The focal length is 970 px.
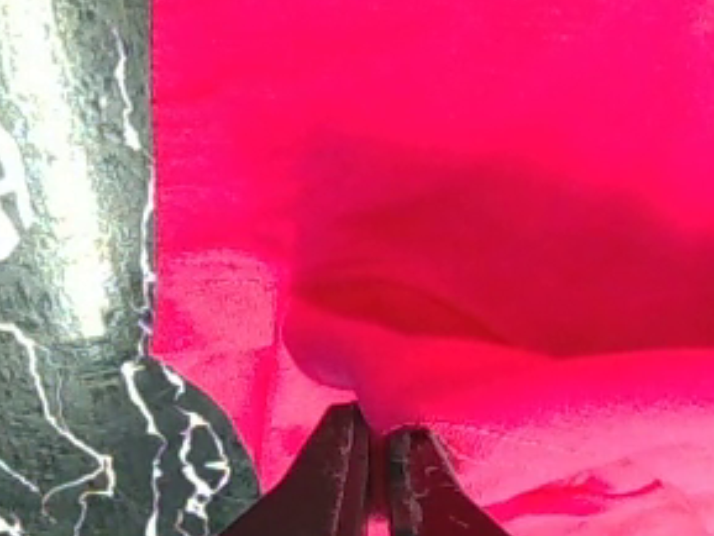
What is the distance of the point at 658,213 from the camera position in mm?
220

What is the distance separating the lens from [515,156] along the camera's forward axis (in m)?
0.210

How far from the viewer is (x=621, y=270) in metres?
0.226

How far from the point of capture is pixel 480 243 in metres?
0.219

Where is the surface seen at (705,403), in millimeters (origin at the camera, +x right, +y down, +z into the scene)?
(85, 33, 229)

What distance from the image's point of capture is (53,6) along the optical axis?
0.188 meters

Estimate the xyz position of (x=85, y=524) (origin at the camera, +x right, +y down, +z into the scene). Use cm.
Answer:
(-7.1, 6.7, 25.1)

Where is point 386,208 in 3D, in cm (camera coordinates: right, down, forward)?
(0.7, -1.3, 21.3)

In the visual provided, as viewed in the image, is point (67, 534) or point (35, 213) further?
point (67, 534)

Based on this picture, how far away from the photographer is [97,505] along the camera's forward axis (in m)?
0.249

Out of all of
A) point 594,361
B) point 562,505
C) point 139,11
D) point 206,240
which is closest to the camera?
point 139,11

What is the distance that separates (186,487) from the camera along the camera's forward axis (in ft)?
0.819

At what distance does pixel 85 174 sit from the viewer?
0.205 meters

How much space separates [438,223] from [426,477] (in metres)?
0.109

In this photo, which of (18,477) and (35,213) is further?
(18,477)

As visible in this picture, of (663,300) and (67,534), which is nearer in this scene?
(663,300)

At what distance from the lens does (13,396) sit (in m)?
0.229

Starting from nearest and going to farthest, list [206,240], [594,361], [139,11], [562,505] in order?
[139,11] < [206,240] < [594,361] < [562,505]

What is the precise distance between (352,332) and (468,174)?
0.143 ft

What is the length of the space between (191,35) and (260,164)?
0.030m

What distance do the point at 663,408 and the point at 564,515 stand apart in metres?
0.047

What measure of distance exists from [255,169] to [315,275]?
0.091 feet
